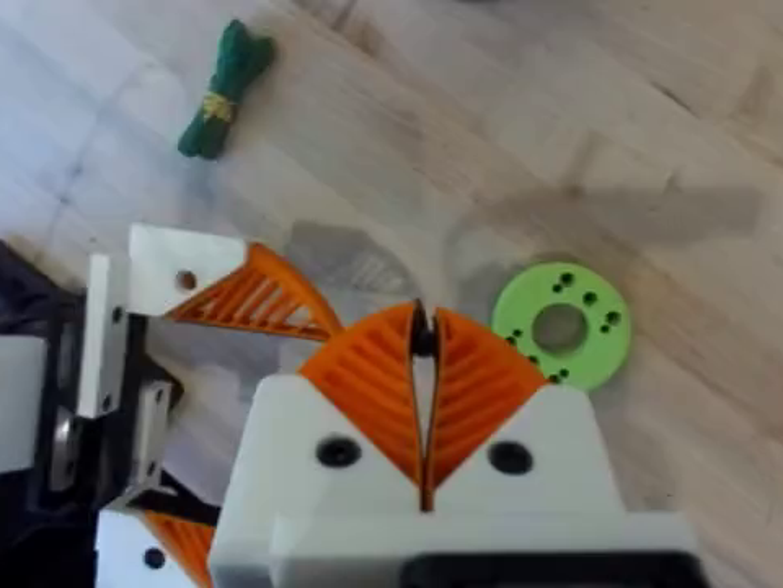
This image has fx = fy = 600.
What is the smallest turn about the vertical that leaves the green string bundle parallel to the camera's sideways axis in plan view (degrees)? 65°.
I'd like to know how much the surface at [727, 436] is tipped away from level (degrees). 0°.
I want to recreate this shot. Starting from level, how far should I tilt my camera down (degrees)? 76°.
